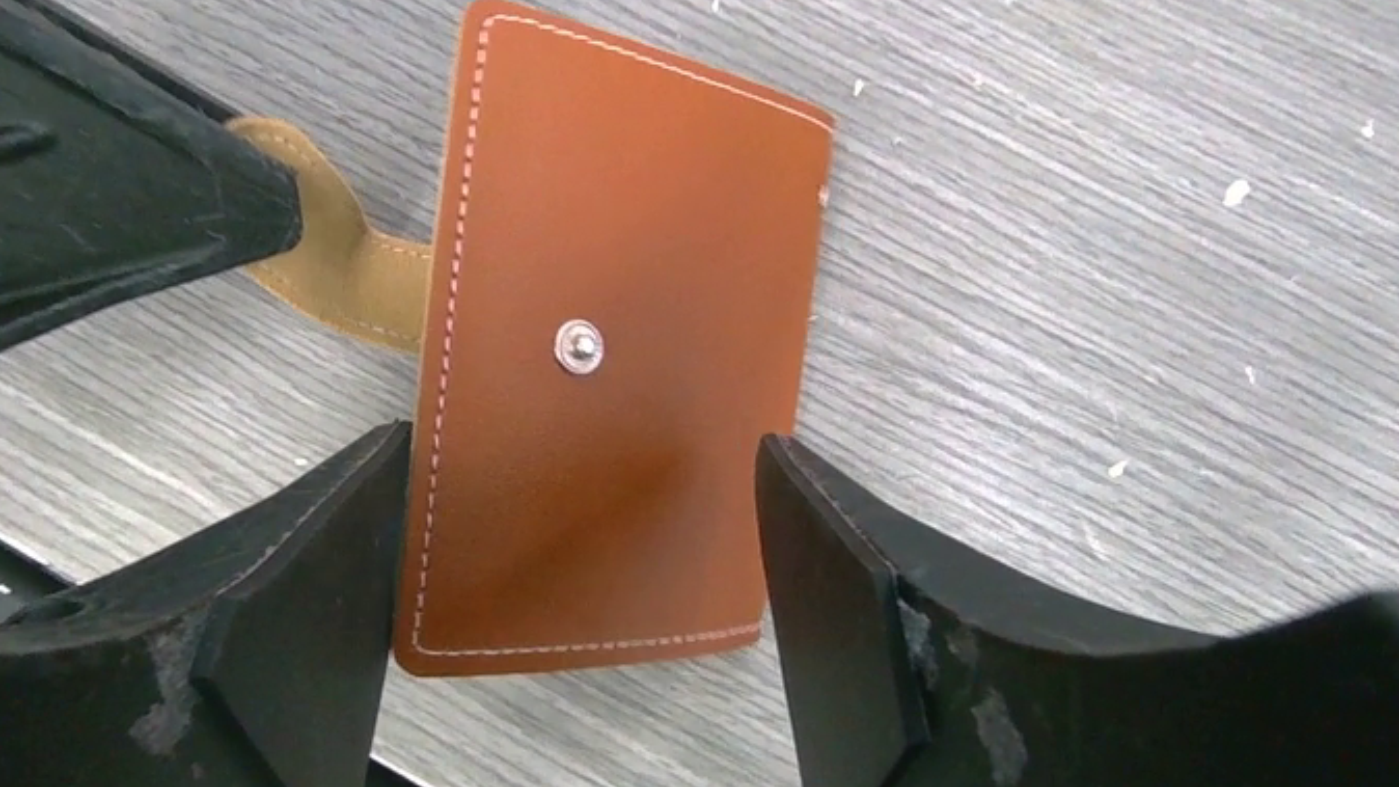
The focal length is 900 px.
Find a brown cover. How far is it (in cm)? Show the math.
Location: (632, 216)
Opposite edges: (573, 668), (651, 48)
Size in the image = sqrt((651 - 573)^2 + (668 - 48)^2) = 625 px
Physical size ≈ 10.4 cm
Depth = focal length * physical size / size in the image = 900 * 10.4 / 625 = 15.0 cm
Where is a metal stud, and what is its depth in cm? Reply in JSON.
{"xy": [575, 339], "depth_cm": 14.5}
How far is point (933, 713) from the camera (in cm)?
7.3
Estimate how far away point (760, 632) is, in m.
0.18
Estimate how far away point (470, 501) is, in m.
0.14
